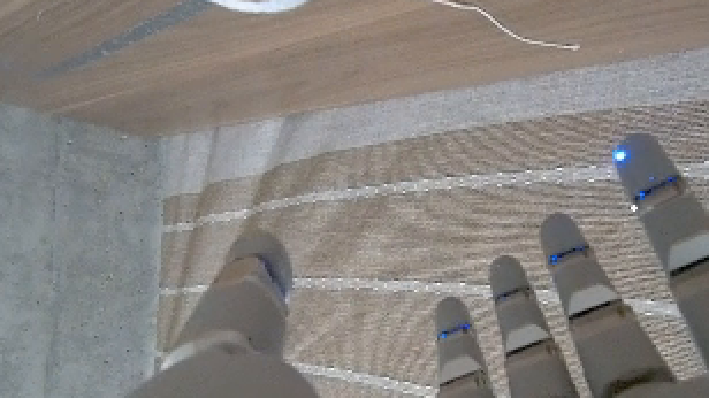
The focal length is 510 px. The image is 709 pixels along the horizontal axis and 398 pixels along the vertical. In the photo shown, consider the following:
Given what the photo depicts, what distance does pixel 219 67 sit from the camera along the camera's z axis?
1.912ft

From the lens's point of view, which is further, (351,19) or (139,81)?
(139,81)

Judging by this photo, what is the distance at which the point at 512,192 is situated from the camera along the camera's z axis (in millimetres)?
500

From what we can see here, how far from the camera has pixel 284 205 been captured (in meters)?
0.735

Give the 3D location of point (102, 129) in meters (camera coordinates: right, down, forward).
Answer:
(-0.429, -0.100, 0.942)

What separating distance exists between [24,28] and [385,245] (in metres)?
0.402

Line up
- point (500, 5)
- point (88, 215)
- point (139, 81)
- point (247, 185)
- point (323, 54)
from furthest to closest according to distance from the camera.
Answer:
point (88, 215), point (247, 185), point (139, 81), point (323, 54), point (500, 5)

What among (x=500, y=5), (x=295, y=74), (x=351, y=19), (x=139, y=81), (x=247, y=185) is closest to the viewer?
(x=500, y=5)

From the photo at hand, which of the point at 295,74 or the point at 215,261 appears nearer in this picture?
the point at 295,74

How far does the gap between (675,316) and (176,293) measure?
2.568 feet

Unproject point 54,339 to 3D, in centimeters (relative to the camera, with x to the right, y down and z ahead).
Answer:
(-49.6, 22.0, 86.2)

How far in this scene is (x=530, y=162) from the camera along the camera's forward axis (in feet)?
1.614

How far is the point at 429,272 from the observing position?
0.551 metres

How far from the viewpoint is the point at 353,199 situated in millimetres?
645

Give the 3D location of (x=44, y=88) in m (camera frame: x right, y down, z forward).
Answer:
(-0.400, -0.124, 0.728)

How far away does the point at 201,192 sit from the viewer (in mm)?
891

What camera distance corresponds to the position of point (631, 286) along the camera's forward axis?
0.411 meters

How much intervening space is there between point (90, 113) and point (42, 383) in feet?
1.342

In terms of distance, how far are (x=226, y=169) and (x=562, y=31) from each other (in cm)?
56.9

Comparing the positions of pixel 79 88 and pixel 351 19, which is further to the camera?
pixel 79 88

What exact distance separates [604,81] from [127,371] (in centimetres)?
88.7

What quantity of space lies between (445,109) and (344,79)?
112 millimetres

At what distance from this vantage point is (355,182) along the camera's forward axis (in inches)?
25.41
